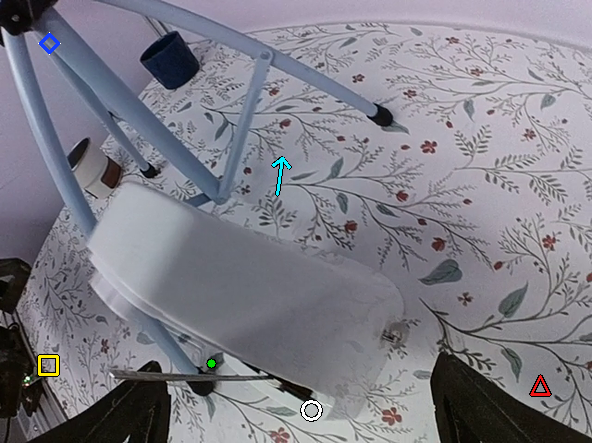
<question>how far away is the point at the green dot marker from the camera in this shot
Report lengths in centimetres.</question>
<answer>about 26 centimetres</answer>
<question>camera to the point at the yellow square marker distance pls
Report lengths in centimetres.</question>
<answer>about 34 centimetres</answer>
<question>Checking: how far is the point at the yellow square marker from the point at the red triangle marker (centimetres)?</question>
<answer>about 60 centimetres</answer>
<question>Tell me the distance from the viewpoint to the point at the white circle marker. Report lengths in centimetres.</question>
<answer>about 16 centimetres</answer>
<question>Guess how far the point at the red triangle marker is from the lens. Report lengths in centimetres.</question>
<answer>about 16 centimetres</answer>
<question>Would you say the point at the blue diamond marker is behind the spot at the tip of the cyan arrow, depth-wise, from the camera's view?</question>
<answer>no</answer>
